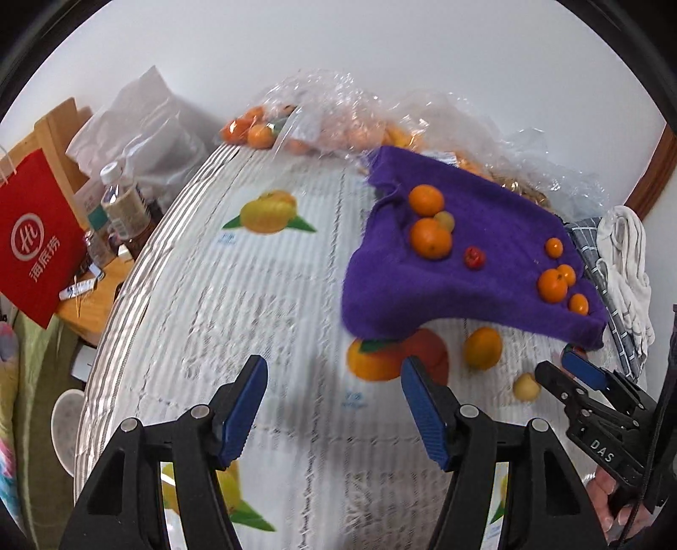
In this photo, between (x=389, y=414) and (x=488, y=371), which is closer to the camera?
(x=389, y=414)

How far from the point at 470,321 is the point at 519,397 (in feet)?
0.280

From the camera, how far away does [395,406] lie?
0.164m

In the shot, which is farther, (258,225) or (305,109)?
(305,109)

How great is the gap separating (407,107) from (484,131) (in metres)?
0.133

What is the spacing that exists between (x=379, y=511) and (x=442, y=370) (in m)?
0.115

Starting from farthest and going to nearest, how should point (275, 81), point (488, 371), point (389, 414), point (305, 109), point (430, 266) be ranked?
point (275, 81) → point (305, 109) → point (430, 266) → point (488, 371) → point (389, 414)

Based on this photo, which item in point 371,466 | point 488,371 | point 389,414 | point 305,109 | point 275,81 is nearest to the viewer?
point 371,466

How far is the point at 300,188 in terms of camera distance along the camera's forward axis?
26.6 centimetres

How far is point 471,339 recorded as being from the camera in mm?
179

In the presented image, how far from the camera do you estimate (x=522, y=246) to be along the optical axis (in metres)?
0.284

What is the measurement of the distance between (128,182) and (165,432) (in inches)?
13.77

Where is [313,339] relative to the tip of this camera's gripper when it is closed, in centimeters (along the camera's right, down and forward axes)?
(-1.5, -0.3, 5.2)

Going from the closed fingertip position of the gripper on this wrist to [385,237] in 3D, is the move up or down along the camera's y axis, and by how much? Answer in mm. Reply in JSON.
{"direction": "up", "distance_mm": 78}

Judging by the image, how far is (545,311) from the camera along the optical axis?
0.192 metres

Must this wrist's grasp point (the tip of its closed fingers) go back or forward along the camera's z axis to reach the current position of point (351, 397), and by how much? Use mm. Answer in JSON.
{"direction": "forward", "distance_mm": 34}

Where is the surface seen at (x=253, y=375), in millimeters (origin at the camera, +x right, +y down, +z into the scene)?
(-32, 33, 97)

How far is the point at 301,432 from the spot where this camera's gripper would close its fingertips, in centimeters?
5.9

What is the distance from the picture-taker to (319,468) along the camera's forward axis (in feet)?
0.445

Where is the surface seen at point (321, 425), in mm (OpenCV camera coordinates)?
(-8, 84, 152)

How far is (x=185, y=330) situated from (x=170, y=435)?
0.119 metres

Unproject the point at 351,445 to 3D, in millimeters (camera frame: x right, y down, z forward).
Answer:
(11, 97, 147)

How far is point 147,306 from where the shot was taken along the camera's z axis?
0.562 ft

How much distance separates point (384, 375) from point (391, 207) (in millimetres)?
138

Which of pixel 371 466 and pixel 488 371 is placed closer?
pixel 371 466

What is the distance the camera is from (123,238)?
0.922 feet

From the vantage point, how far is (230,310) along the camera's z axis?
183 mm
